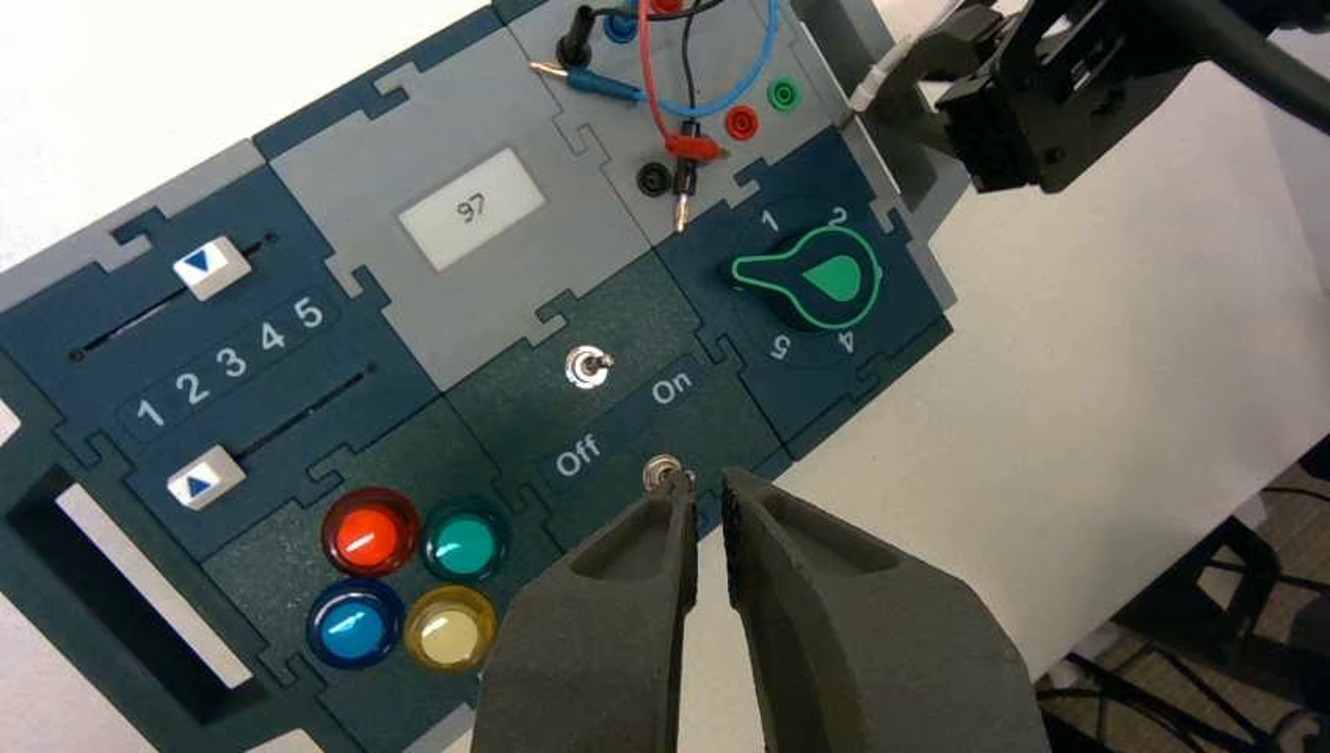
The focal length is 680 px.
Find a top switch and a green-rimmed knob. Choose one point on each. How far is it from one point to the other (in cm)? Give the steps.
Top switch: at (209, 267), depth ≈ 22.0 cm
Green-rimmed knob: at (819, 278), depth ≈ 27.4 cm
Offset across the image ≈ 21.1 cm
Depth offset = 27.4 - 22.0 = 5.4 cm
Distance = sqrt(offset across the image^2 + depth offset^2) = sqrt(21.1^2 + 5.4^2) = 21.8 cm
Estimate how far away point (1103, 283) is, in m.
0.440
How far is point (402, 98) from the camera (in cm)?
24.8
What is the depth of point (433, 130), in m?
0.252
